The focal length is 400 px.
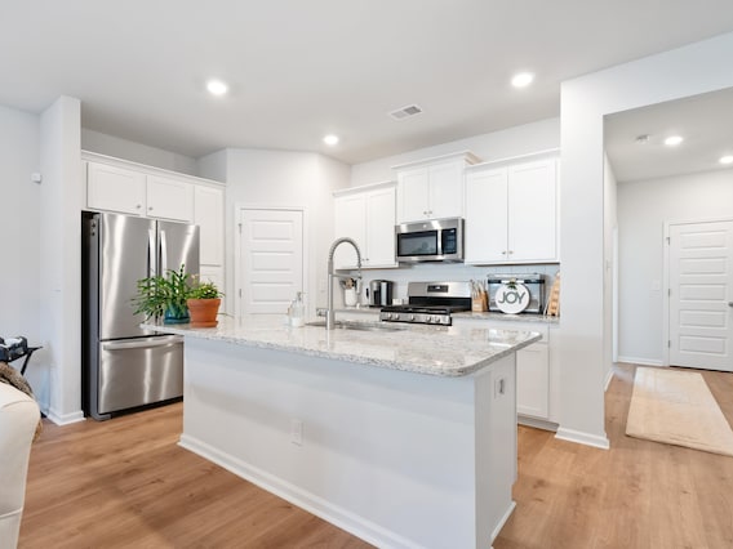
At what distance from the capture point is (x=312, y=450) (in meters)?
2.03

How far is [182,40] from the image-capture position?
252 cm

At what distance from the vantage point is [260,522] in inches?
76.0

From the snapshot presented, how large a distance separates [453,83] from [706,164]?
12.2 feet

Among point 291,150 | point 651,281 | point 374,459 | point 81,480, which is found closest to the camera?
point 374,459

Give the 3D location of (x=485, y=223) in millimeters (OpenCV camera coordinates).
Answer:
(1117, -480, 3850)

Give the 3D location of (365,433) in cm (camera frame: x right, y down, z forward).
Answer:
(-1, 72, 183)

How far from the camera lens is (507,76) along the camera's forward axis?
10.0ft

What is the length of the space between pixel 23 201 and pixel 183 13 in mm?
2488

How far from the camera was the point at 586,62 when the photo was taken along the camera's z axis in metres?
2.84

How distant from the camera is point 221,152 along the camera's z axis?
4.64m

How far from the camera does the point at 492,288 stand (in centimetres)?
400

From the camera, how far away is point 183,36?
2.48 metres

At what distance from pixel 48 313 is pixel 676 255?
7179 millimetres

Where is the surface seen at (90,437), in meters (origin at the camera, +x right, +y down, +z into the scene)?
(-2.07, 1.22, 2.94)

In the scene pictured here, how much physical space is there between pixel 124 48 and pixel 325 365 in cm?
245

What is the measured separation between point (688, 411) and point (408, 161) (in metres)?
3.61

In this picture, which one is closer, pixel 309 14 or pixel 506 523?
pixel 506 523

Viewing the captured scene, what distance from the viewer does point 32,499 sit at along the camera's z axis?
2.09 m

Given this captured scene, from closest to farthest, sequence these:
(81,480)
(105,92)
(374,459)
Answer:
(374,459) → (81,480) → (105,92)

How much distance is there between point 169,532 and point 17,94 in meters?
3.57

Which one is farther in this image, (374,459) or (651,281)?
(651,281)

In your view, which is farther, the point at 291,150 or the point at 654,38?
the point at 291,150
